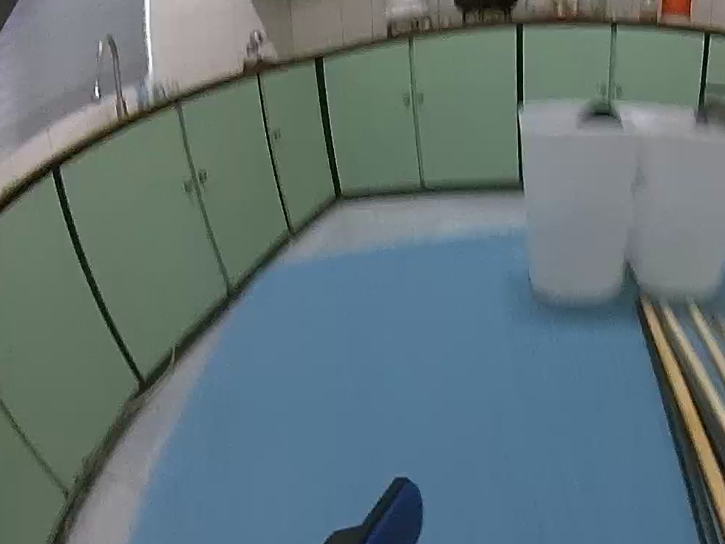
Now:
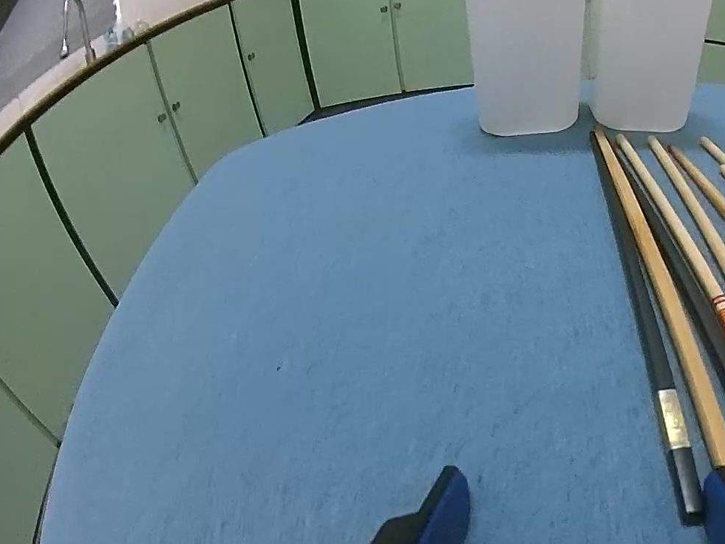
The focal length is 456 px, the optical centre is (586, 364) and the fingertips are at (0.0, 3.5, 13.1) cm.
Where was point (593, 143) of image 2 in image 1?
[639, 314]
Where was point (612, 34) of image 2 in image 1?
[656, 204]
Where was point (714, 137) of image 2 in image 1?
out of view
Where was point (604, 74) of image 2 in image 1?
[648, 239]
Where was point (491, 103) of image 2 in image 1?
[544, 268]
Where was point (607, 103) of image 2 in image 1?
[649, 267]
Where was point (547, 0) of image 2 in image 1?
[601, 175]
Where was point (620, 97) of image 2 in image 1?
[661, 260]
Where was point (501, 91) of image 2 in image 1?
[554, 258]
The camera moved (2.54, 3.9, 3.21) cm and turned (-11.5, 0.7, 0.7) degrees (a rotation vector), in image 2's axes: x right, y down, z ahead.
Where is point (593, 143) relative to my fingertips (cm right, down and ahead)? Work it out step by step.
Match in image 1: (639, 314)
Lens distortion: too large to triangulate
Depth ~ 25.2 cm
Right of the camera ~ 0.4 cm
Down from the camera ~ -13.4 cm
From the fingertips = (right, down, depth) - fingertips = (0.4, -13.4, 25.2) - (0.0, 3.5, 13.1) = (0.4, -16.9, 12.1) cm
Would closing now pinch that exact spot? no
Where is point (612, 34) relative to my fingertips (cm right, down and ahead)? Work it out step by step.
Match in image 1: (656, 204)
Lens distortion: too large to triangulate
Depth ~ 21.5 cm
Right of the camera ~ 1.5 cm
Down from the camera ~ -19.4 cm
From the fingertips = (right, down, depth) - fingertips = (1.5, -19.4, 21.5) - (0.0, 3.5, 13.1) = (1.5, -22.9, 8.4) cm
Would closing now pinch that exact spot? no
